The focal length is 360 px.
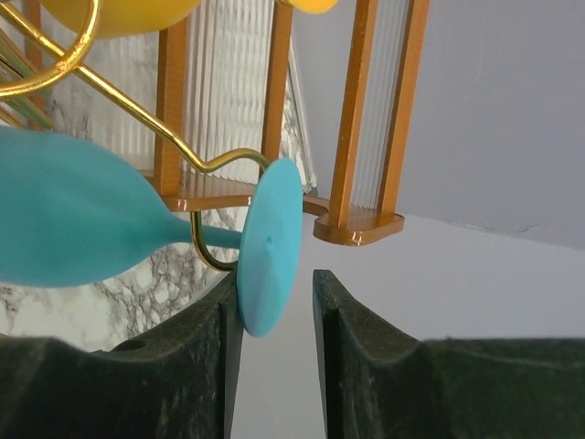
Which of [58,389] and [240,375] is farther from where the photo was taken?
[240,375]

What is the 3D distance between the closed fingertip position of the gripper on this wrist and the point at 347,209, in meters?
0.111

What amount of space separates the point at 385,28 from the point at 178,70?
156 mm

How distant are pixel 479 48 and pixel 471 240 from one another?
300 mm

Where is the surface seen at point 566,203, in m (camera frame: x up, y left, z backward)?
(0.026, -0.401, -0.524)

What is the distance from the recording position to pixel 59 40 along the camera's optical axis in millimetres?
335

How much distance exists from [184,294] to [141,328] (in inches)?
2.98

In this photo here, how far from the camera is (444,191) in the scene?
0.626 metres

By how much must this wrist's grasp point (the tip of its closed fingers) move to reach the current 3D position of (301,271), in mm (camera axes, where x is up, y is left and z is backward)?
(-68, -19, -471)

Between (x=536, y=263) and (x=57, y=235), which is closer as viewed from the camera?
(x=57, y=235)

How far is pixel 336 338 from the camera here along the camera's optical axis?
0.075 m

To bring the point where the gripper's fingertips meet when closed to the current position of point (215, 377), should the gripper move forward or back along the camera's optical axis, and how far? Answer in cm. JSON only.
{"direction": "back", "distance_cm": 6.2}

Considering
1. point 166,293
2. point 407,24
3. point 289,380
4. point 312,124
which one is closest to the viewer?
point 407,24

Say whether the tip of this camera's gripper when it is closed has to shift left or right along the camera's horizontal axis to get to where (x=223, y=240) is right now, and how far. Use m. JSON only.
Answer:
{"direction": "left", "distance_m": 0.025}

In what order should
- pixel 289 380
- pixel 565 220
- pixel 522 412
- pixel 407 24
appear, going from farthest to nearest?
pixel 565 220
pixel 289 380
pixel 407 24
pixel 522 412

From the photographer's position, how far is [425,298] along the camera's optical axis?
0.531 m

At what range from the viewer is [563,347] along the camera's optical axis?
3.3cm

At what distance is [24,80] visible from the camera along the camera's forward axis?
8.5cm

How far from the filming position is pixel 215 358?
0.285 ft

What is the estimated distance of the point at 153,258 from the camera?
0.473m

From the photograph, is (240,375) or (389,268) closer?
(240,375)

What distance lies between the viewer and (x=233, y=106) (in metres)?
0.534

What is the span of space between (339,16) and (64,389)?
625mm

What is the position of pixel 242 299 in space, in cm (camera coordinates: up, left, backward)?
(-2.7, 1.8, -12.4)

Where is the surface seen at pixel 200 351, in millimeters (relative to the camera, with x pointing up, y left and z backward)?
(-27, 19, -73)

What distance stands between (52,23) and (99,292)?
0.923 feet

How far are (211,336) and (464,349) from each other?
63 mm
